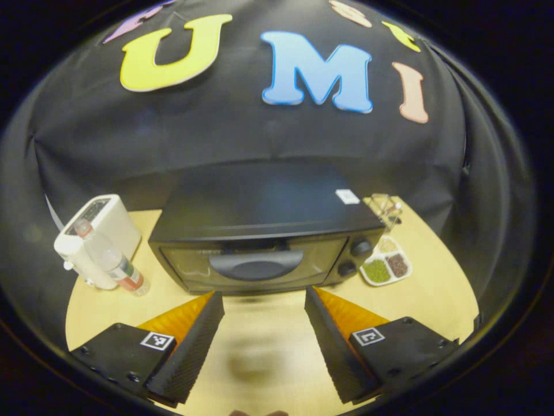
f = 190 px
Which is the more faraway one, the spot at (331, 263) or the spot at (143, 215)?
(A) the spot at (143, 215)
(B) the spot at (331, 263)
=> (A) the spot at (143, 215)
Is the camera closer to the spot at (238, 330) than to the spot at (119, 154)?
(A) No
(B) Yes
=> (B) Yes
Work out which of the spot at (277, 126) and the spot at (157, 205) is closer to the camera.
(A) the spot at (277, 126)
(B) the spot at (157, 205)
=> (A) the spot at (277, 126)
